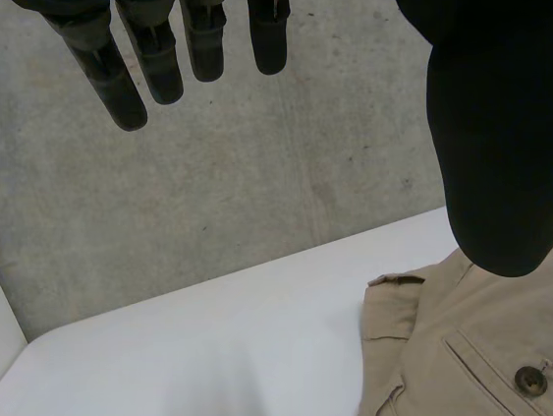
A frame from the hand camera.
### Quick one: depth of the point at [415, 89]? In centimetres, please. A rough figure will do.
About 76 centimetres

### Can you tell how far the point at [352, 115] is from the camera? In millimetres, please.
About 743 millimetres

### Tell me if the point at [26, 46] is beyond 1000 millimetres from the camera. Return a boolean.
False

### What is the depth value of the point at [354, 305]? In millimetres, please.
About 534 millimetres

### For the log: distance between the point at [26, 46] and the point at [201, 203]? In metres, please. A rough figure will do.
About 0.37 metres

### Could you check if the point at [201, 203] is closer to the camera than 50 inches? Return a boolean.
True

